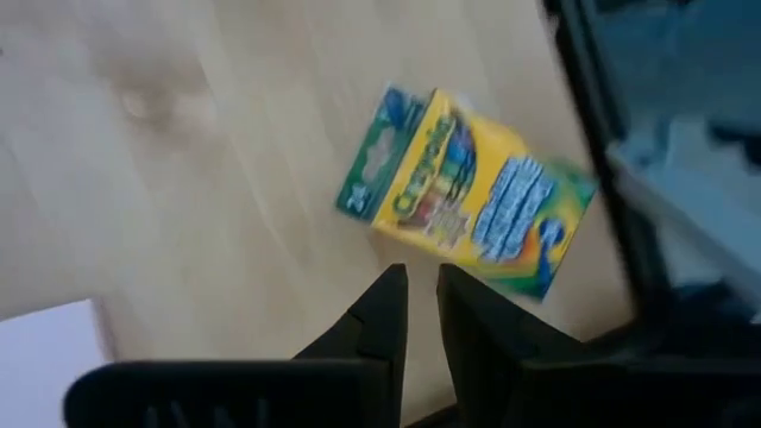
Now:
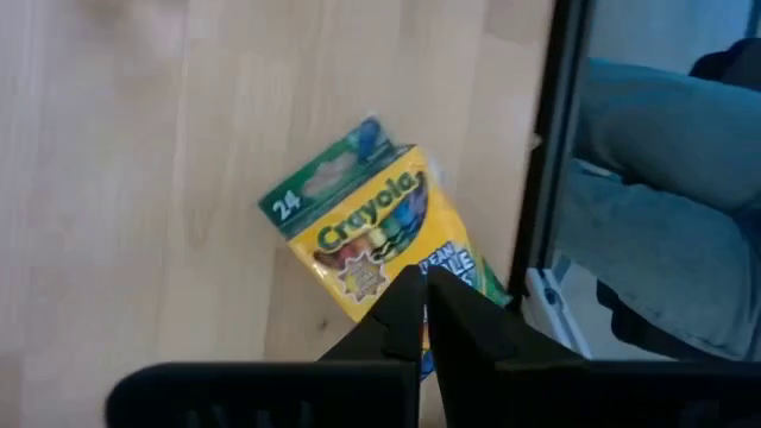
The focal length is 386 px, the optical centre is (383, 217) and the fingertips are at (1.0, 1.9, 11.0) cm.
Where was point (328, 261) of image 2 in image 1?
[412, 224]
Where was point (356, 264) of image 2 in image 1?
[435, 216]
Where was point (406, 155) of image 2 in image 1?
[432, 102]
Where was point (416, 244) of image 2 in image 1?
[480, 174]
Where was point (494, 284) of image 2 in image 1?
[570, 179]
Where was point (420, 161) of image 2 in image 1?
[447, 101]
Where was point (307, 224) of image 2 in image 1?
[380, 202]
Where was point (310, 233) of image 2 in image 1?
[386, 208]
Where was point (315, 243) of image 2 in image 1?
[393, 214]
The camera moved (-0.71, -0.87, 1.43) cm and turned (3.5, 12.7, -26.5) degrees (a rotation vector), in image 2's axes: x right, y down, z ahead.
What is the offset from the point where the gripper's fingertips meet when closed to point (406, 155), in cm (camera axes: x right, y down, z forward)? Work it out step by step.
In image 1: (432, 102)
Lens distortion: small, but the shift is too small to rely on once the turn is undone
Depth ≈ 17.1 cm
Right of the camera = (x - centre x) × depth / focal length = (406 - 383) × 17.1 / 386 = 1.0 cm
Down from the camera = (y - centre y) × depth / focal length = (155 - 217) × 17.1 / 386 = -2.7 cm
Offset = (right, down, depth) - fingertips = (1.0, -2.7, 17.1) - (1.0, 1.9, 11.0) = (0.0, -4.6, 6.1) cm
Is that point where the fingertips would close? no
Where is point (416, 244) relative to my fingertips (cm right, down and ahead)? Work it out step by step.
In image 1: (480, 174)
Lens distortion: small
Corrected for the turn = (480, 174) rotated by (-3.5, -12.7, 26.5) degrees = (399, 225)
Parallax in y = 225 - 244 = -19 px
Pixels from centre = 225 - 217 = 8 px
Depth = (focal length × move down - pixels from centre × move ahead) / parallax = (386 × (-0.87) - 8 × 1.43) / (-19) = (-335.82 - 11.44) / (-19) = -347.26 / (-19) = 18.3 cm
Right of the camera = (x - centre x) × depth / focal length = (416 - 383) × 18.3 / 386 = 1.6 cm
Down from the camera = (y - centre y) × depth / focal length = (244 - 217) × 18.3 / 386 = 1.3 cm
Offset = (right, down, depth) - fingertips = (1.6, 1.3, 18.3) - (1.0, 1.9, 11.0) = (0.6, -0.6, 7.3) cm
Is that point where the fingertips would close? no
